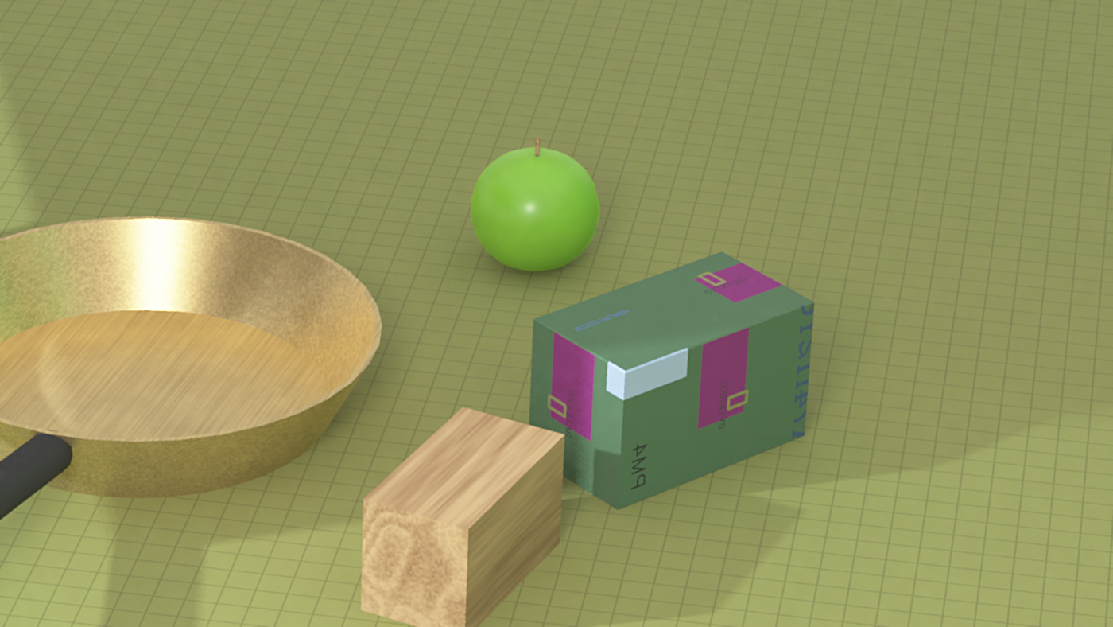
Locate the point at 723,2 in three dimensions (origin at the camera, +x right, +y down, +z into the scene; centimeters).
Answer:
(10.3, -19.2, 261.5)

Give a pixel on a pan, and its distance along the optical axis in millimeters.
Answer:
(168, 355), 2175 millimeters

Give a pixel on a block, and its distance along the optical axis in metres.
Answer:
[462,521], 1.929 metres

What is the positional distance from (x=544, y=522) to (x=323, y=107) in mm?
518

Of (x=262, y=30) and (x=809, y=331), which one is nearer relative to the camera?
(x=809, y=331)

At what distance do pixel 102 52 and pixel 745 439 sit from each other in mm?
590

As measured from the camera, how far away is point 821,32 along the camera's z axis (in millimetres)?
2581

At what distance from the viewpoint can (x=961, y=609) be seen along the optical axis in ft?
6.535

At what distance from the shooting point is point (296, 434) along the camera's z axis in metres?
2.065

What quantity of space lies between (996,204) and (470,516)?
55.0cm

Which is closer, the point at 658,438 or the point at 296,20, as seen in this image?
the point at 658,438

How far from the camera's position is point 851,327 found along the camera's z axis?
7.349 feet

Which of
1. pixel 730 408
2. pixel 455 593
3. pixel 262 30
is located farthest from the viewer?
pixel 262 30

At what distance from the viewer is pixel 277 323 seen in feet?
7.212

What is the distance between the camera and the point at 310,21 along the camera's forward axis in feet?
8.420

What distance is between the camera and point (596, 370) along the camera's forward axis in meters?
2.042

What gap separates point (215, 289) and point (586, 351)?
0.260 m

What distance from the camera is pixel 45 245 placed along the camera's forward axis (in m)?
2.205

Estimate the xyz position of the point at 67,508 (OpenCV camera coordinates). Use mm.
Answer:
(-235, 94, 2042)
